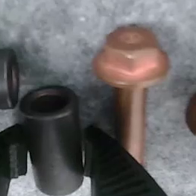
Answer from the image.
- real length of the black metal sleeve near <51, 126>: 3.5 centimeters.
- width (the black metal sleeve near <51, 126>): 1.7 centimeters.
